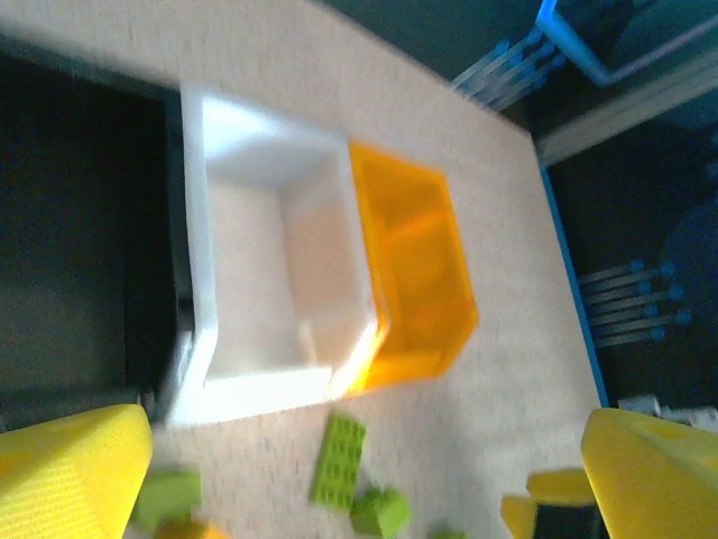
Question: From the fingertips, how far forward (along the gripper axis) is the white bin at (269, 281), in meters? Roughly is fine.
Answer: Around 0.22 m to go.

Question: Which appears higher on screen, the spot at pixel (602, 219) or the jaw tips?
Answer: In the image, the spot at pixel (602, 219) appears higher than the jaw tips.

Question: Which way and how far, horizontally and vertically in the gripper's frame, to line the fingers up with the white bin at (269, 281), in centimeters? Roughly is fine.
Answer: You'd move 7 cm left and 9 cm down.

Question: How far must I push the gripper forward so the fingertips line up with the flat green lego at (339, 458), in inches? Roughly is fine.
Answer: Close to 6 in.

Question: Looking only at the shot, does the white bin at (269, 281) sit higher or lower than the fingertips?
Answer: The white bin at (269, 281) is higher in the shot.

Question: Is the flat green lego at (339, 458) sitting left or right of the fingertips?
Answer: The flat green lego at (339, 458)? left.

